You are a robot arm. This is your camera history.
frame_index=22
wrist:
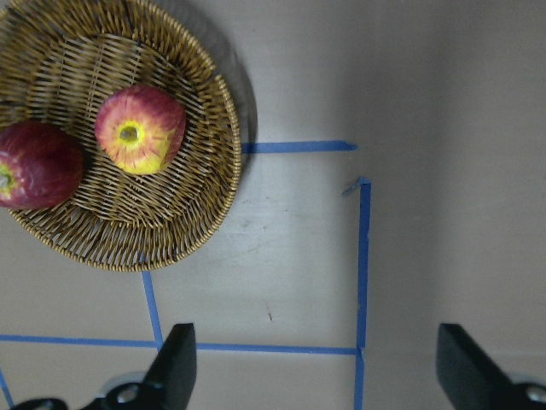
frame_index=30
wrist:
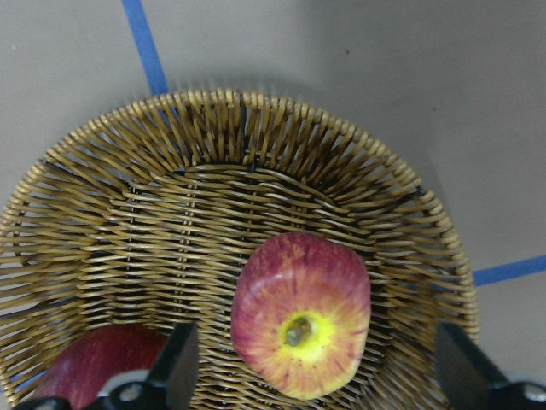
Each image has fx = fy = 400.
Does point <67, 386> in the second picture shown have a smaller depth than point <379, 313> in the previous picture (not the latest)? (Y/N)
Y

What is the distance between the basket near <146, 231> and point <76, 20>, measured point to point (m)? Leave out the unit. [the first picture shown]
0.200

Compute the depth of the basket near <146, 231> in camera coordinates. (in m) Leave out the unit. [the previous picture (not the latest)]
0.406

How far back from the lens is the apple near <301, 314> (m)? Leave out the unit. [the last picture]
0.163

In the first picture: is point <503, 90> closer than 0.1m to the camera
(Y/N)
N

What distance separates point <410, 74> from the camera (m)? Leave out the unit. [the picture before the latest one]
0.337

